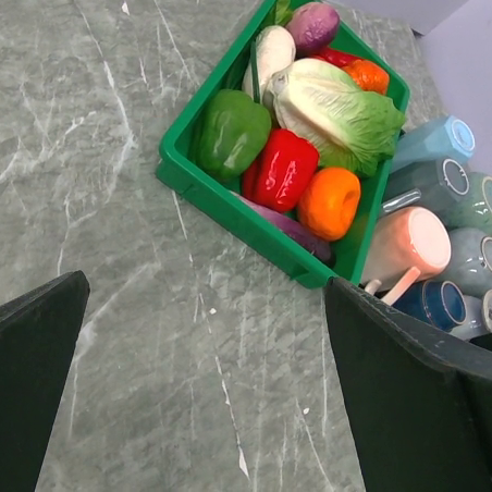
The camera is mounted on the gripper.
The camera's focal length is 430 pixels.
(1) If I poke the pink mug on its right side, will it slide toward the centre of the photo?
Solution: yes
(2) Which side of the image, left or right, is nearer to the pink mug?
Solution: right
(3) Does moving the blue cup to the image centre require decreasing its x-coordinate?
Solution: yes
